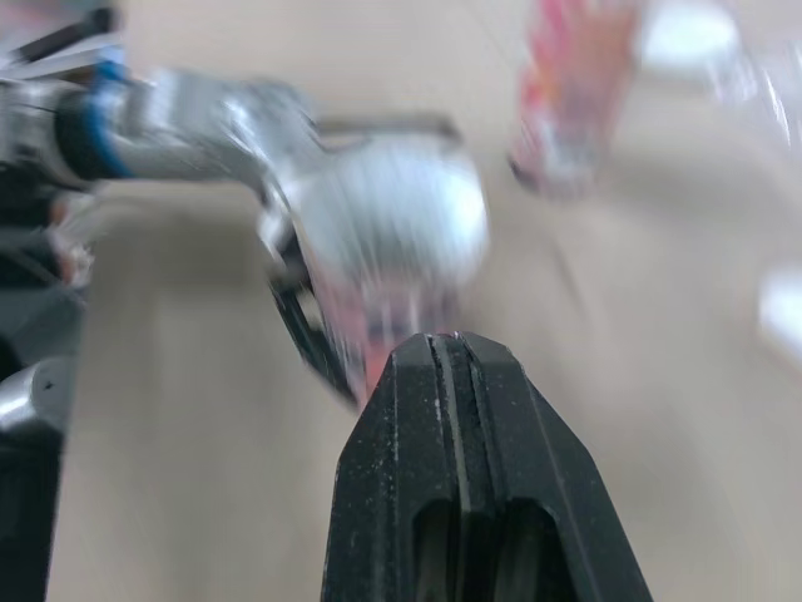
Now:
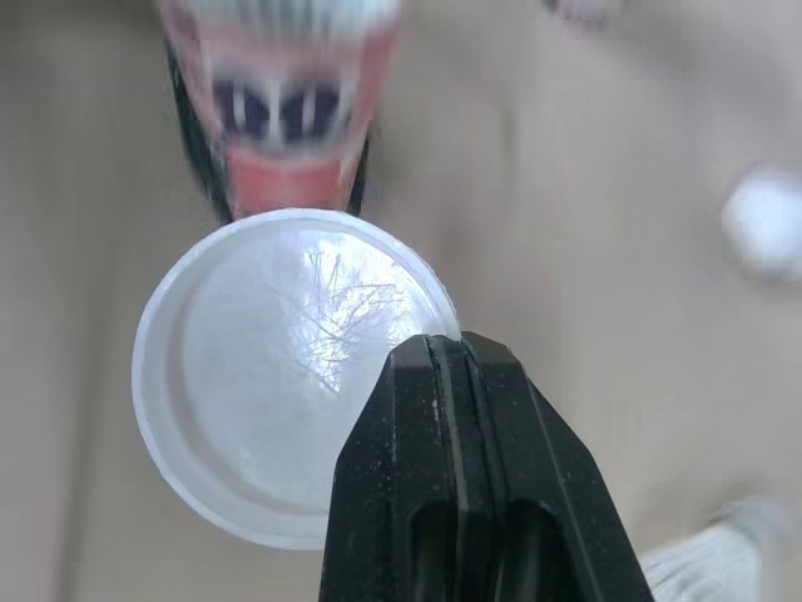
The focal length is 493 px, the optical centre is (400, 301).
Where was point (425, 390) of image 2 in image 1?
on the gripper
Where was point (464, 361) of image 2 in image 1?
on the gripper
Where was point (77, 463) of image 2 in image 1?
out of view
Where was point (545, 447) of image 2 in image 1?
on the gripper
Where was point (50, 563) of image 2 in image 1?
out of view
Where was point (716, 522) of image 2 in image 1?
out of view
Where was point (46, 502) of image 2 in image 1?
out of view
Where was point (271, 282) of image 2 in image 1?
hidden
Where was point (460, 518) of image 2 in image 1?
on the gripper
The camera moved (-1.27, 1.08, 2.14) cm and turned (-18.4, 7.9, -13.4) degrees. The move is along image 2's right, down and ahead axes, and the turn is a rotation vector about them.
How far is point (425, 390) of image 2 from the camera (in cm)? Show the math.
In image 1: it moves with the camera, so can't triangulate
Depth by eye: about 6.9 cm
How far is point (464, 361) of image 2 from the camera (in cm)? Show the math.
In image 1: it moves with the camera, so can't triangulate
Depth by eye: about 7.6 cm
